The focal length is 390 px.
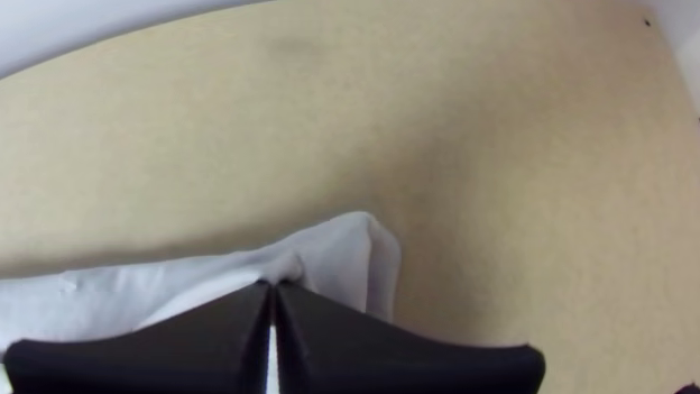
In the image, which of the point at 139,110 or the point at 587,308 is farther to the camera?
the point at 139,110

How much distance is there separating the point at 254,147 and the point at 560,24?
8.61 inches

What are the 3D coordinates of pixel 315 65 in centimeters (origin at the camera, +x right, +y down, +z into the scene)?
(-1.7, -7.3, 20.5)

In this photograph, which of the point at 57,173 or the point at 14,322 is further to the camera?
the point at 57,173

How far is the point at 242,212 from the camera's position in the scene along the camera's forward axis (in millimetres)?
187

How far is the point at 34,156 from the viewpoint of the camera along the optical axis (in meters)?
0.19

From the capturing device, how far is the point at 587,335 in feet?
0.57

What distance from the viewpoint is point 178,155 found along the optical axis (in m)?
0.19

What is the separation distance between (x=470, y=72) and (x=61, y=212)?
0.840 feet

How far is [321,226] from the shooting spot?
169 millimetres

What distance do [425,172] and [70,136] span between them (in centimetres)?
21.5

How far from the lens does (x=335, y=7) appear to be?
0.21m

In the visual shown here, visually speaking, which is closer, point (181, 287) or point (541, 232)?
point (181, 287)

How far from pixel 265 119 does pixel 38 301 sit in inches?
6.35

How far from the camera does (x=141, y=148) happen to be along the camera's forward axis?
193 millimetres

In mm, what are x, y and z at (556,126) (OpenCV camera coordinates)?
(123, -39, 200)

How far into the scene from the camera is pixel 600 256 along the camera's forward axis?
0.18 meters

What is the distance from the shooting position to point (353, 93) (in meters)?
0.20

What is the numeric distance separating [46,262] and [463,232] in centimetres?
23.8

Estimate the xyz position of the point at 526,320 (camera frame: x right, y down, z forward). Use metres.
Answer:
(0.093, 0.062, 0.177)

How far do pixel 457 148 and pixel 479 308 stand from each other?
81mm
